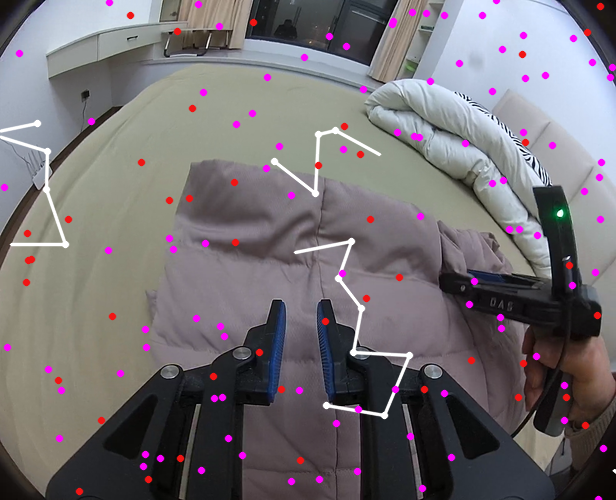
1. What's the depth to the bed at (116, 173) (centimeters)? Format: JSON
{"value_cm": 31.6}
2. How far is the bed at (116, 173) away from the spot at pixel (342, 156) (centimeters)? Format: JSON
{"value_cm": 48.5}
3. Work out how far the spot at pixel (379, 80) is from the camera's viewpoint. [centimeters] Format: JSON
{"value_cm": 217.7}
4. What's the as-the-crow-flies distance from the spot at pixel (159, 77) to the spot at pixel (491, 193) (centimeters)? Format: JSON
{"value_cm": 253.8}
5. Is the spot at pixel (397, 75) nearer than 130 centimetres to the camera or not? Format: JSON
{"value": false}
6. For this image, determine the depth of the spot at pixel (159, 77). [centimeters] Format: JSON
{"value_cm": 144.5}
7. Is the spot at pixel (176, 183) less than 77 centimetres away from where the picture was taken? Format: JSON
{"value": true}
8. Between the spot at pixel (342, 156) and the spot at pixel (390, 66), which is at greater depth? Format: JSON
{"value": "spot at pixel (390, 66)"}
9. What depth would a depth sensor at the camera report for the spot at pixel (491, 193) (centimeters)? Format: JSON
{"value_cm": 57.3}
